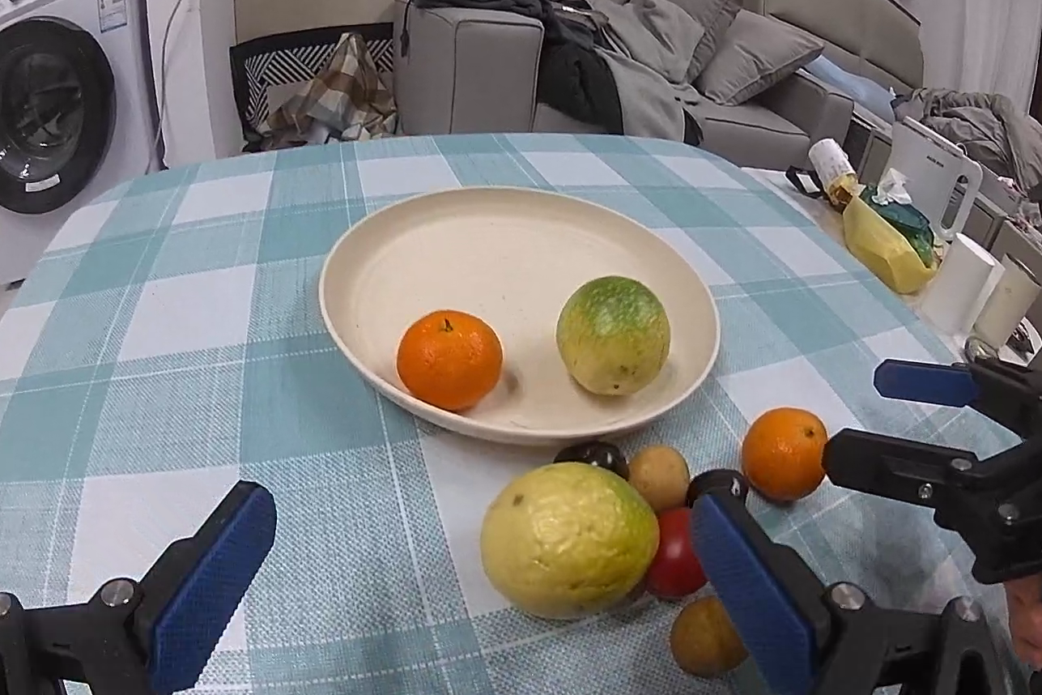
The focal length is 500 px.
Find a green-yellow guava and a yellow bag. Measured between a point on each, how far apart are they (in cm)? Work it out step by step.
Green-yellow guava: pixel (614, 334), depth: about 21.8 cm
Yellow bag: pixel (889, 240), depth: about 57.7 cm
Difference in the image plane: about 60.4 cm
Depth difference = 57.7 - 21.8 = 35.9 cm
Total distance = sqrt(difference in the image plane^2 + depth difference^2) = sqrt(60.4^2 + 35.9^2) = 70.3 cm
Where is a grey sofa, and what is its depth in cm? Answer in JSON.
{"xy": [759, 128], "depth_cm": 134.6}
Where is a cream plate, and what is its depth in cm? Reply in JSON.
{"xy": [415, 257], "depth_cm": 31.8}
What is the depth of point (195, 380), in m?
0.235
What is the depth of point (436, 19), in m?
1.004
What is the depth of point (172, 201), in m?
0.378
